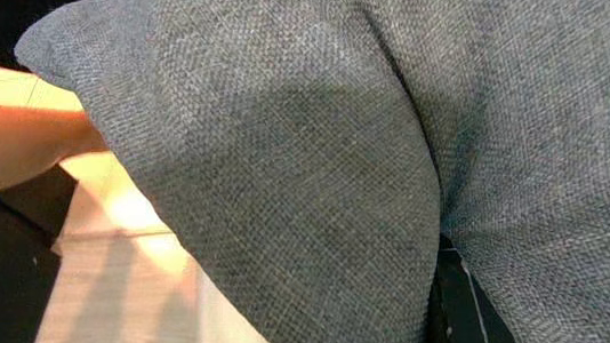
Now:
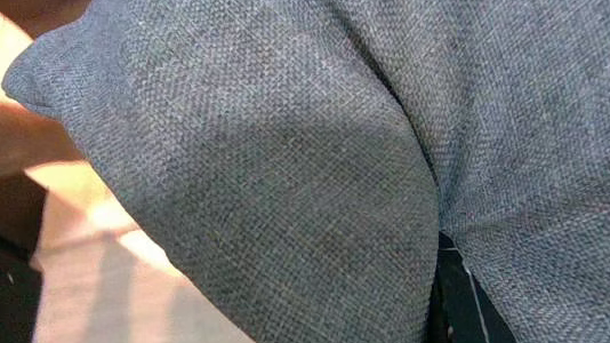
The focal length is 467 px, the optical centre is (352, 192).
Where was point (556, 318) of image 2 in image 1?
moved
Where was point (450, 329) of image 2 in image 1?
on the gripper
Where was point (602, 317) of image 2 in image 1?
moved
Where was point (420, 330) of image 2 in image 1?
on the gripper
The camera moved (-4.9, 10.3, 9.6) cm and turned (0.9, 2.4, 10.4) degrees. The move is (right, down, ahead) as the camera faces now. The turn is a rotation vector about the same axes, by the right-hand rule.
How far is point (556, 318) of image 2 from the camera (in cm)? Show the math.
Same point in image 1: it moved, so can't triangulate
Estimated depth ≈ 7.8 cm
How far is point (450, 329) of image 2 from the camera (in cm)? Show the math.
Same point in image 1: it moves with the camera, so can't triangulate
Estimated depth ≈ 6.8 cm
